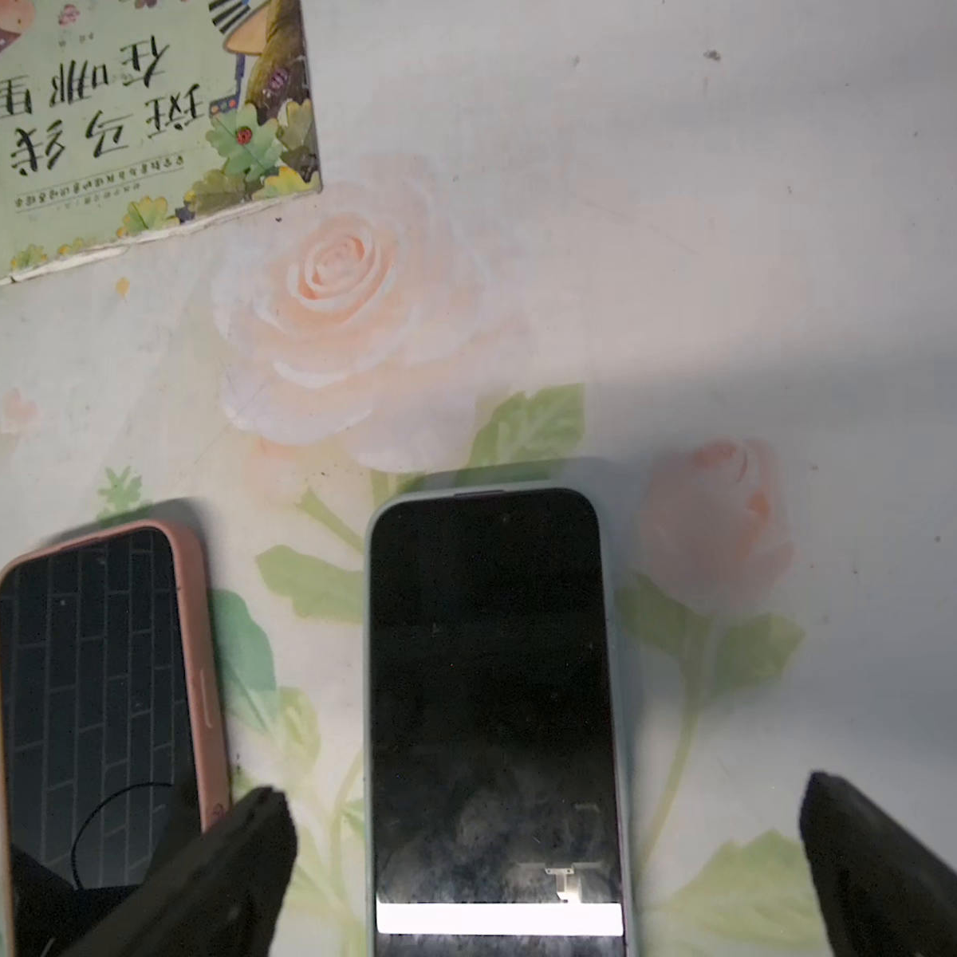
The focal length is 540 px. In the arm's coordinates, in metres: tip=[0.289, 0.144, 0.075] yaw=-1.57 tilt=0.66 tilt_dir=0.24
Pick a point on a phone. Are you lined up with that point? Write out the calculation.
Phone: pixel (496, 792)
Going straight down, the gripper lands at: (572, 729)
Gap right in the image ≈ -0.022 m
Gap up in the image ≈ -0.017 m
Image right, in the arm's axes = (cos(yaw), sin(yaw)) = (cos(-1.57), sin(-1.57)) = (0.001, -1.000)
Image up, in the arm's axes = (-sin(yaw), cos(yaw)) = (1.000, 0.001)
Move = gap right × image right + gap up × image up = -0.022 × (0.001, -1.000) + (-0.017) × (1.000, 0.001) = (-0.017, 0.022) m
New position = tip + move = (0.289, 0.144) + (-0.017, 0.022) = (0.272, 0.166) m
Length of the move = √((-0.017)² + 0.022²) = 0.028 m
Lined up (within 0.02 m)? 0.028 ≥ 0.02, so no
